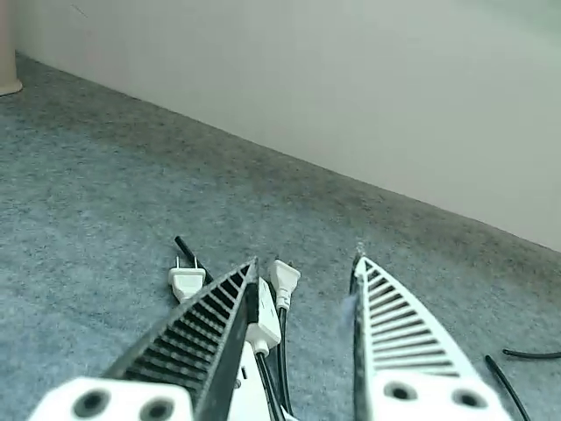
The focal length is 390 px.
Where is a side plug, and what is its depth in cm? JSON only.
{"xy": [187, 282], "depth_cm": 24.8}
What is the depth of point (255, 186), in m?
0.381
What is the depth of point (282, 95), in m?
0.429
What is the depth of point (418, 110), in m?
0.408
